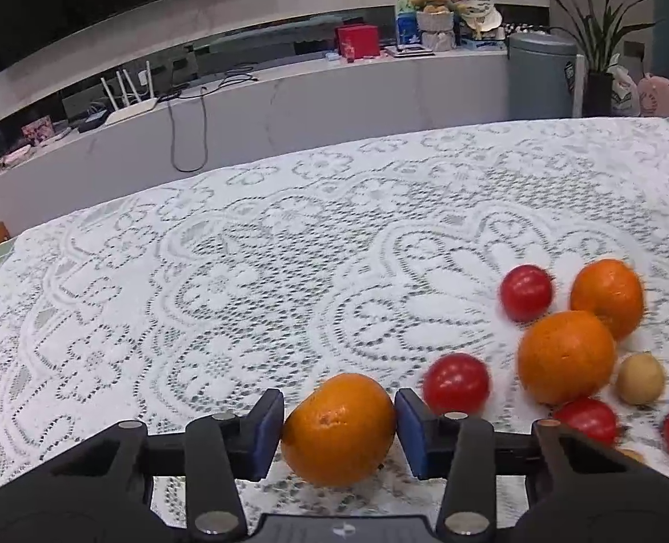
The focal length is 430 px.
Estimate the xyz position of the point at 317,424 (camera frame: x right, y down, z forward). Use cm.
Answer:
(-0.6, 4.9, 13.1)

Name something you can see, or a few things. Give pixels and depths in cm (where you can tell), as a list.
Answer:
- orange (339, 429): 13.0 cm
- white lace tablecloth (227, 282)

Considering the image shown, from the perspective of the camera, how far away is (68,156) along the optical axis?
51.24 inches

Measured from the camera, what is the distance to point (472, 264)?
0.854ft

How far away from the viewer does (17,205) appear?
134.8cm

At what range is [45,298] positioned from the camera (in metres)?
0.309

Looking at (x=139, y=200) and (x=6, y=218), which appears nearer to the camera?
(x=139, y=200)

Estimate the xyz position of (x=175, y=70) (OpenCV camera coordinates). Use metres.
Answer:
(-0.612, -0.780, 1.431)

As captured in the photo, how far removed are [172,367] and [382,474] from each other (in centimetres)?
13.3

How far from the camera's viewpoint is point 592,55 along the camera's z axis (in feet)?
4.802

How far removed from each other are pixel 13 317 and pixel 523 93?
154.1cm

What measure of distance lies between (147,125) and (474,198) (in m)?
1.318

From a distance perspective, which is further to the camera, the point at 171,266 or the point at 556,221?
the point at 171,266

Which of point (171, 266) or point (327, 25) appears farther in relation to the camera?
point (327, 25)

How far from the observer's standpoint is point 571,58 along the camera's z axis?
1.156 metres

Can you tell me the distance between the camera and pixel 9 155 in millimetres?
1330

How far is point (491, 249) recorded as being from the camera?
0.273 metres

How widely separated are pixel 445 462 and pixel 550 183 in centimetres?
31.4
